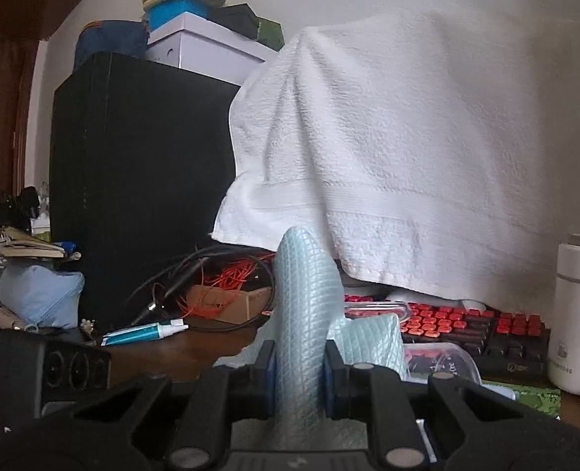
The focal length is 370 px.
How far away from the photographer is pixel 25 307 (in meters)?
0.38

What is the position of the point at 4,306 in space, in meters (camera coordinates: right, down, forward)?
(-0.440, 0.098, 0.431)

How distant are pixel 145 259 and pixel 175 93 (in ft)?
0.86

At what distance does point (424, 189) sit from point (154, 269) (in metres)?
0.40

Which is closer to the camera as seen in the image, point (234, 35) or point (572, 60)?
point (572, 60)

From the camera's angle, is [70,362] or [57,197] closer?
[70,362]

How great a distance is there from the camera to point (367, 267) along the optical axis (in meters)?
0.49

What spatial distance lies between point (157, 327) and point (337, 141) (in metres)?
0.35

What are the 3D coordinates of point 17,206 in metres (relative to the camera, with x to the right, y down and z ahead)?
(-1.071, -0.138, 1.151)

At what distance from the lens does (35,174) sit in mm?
1804

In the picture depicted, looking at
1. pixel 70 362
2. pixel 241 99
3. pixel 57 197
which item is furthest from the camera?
pixel 241 99

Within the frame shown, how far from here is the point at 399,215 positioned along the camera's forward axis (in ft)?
1.54

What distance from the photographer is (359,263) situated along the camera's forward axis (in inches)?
19.31

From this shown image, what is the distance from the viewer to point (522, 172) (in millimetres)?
398

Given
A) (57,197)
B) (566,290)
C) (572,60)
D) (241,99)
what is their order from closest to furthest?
(566,290) < (572,60) < (57,197) < (241,99)

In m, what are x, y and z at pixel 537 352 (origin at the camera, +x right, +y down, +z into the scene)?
(0.234, 0.106, 0.276)

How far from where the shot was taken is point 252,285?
51.2 centimetres

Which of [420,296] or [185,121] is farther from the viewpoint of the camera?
[185,121]

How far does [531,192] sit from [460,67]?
0.628 ft

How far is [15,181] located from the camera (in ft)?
5.64

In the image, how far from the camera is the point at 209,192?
59.9 centimetres

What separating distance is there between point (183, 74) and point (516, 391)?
2.019 ft

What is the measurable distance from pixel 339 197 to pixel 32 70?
2.38 metres
